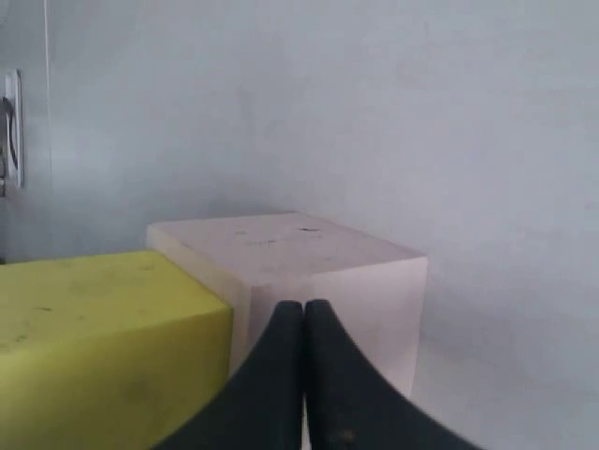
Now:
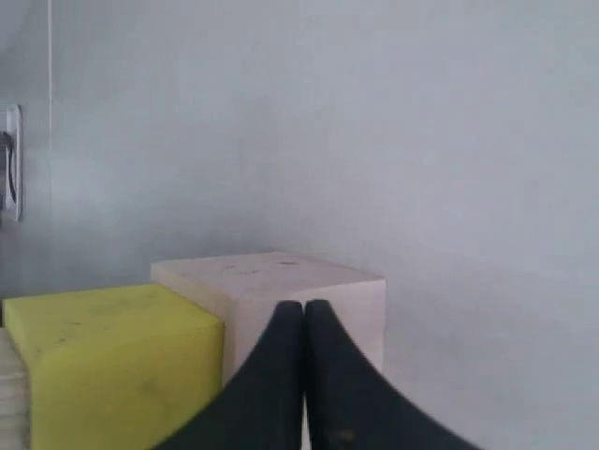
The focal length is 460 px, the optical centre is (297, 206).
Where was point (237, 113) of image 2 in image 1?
[246, 65]
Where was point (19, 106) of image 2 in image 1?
[17, 71]
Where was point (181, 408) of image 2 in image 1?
[178, 411]
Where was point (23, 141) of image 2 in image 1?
[23, 107]
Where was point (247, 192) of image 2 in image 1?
[257, 156]
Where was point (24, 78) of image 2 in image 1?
[23, 39]
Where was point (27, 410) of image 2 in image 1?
out of view
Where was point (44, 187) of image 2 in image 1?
[44, 154]
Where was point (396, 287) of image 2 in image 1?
[435, 266]
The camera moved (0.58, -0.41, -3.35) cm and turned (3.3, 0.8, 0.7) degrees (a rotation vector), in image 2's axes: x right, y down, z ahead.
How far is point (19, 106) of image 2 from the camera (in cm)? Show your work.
In image 1: (17, 71)
Lens distortion: small
With the camera's turn undone = (17, 71) rotated by (-3.3, -0.8, -0.7) degrees = (11, 102)
Shift in x = 11 − 19 = -8 px, too small to triangulate
Estimated depth ≈ 100.8 cm
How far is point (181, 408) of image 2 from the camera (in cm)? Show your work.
In image 1: (178, 411)
Lens distortion: small
With the camera's turn undone = (178, 411) rotated by (-3.3, -0.8, -0.7) degrees = (170, 446)
Shift in y = 446 − 408 = 38 px
Pixels from centre = 446 − 206 = 240 px
Depth = (focal length × move down − pixels from centre × move ahead) / shift = (460 × (-0.41) − 240 × (-3.35)) / 38 = (-188.6 − (-804)) / 38 = 615.4 / 38 = 16.2 cm
